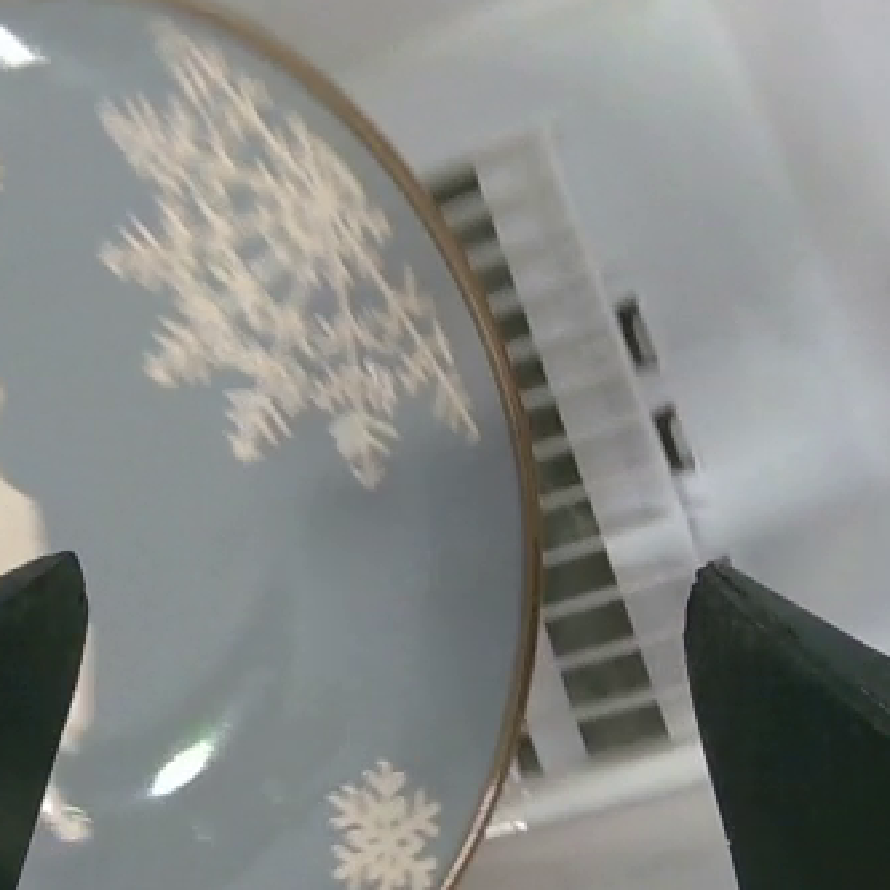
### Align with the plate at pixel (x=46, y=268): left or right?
left

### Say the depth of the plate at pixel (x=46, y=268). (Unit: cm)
21.1

